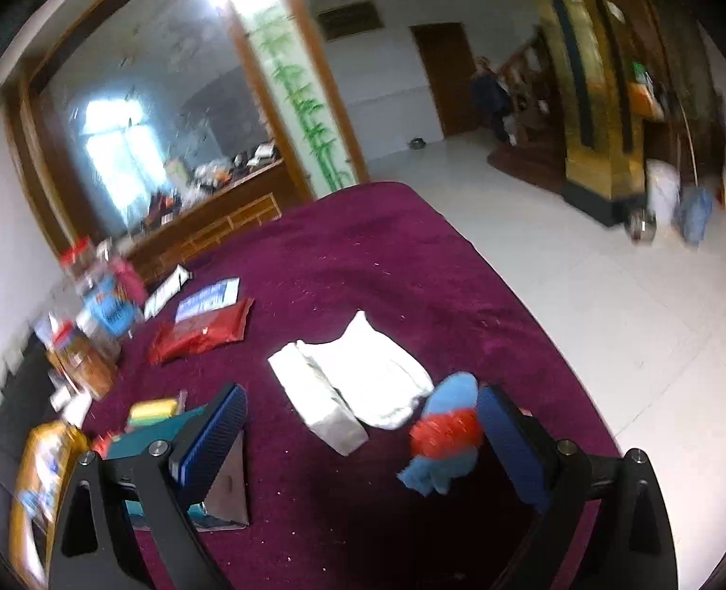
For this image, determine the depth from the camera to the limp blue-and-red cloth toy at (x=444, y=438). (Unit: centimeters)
13.5 centimeters
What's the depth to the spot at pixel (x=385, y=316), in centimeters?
27.3 centimeters
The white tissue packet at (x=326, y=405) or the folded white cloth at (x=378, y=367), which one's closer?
the white tissue packet
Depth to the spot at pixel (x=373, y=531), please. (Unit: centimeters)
12.8 centimeters
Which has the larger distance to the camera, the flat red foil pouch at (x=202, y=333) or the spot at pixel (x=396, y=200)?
the spot at pixel (x=396, y=200)
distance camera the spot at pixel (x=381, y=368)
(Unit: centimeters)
19.5 centimeters
